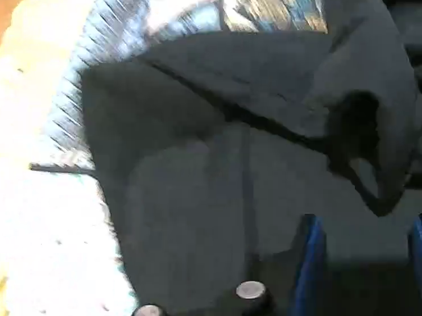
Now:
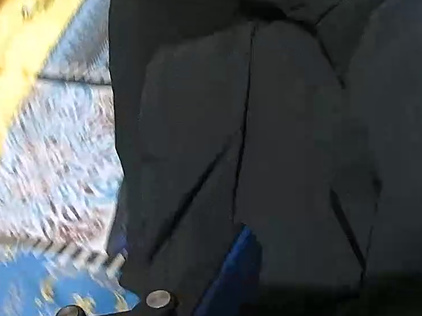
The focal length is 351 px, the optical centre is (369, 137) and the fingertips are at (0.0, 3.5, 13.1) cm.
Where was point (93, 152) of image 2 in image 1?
[99, 258]
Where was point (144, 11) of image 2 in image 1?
[115, 111]
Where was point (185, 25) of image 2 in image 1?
[164, 123]
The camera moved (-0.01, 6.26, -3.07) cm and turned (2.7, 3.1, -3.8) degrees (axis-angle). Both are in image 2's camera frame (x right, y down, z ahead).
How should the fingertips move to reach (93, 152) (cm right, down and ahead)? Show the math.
Match in image 1: (99, 258)
Lens distortion: too large to triangulate
Depth ≈ 17.8 cm
Right of the camera ≈ -18.2 cm
Down from the camera ≈ 1.0 cm
From the fingertips = (right, down, depth) − fingertips = (-18.2, 1.0, 17.8) − (0.0, 3.5, 13.1) = (-18.2, -2.5, 4.7) cm
Would closing now pinch that exact spot? no
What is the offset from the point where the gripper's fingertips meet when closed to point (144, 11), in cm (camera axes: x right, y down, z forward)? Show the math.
Match in image 1: (115, 111)
Lens distortion: too large to triangulate
Depth ≈ 16.8 cm
Right of the camera ≈ -13.5 cm
Down from the camera ≈ -7.6 cm
From the fingertips = (right, down, depth) − fingertips = (-13.5, -7.6, 16.8) − (0.0, 3.5, 13.1) = (-13.5, -11.1, 3.7) cm
Would closing now pinch that exact spot? no
